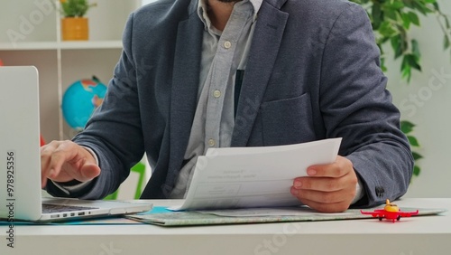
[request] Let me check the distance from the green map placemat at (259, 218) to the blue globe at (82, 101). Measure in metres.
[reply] 2.47 metres
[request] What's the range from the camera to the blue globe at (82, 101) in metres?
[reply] 4.21 metres
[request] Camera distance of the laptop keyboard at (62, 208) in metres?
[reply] 1.95 metres
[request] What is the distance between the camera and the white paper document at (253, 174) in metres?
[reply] 1.90 metres
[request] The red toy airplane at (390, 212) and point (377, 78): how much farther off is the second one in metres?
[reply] 0.54 metres
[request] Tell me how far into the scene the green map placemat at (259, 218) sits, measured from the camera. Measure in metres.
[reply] 1.82 metres
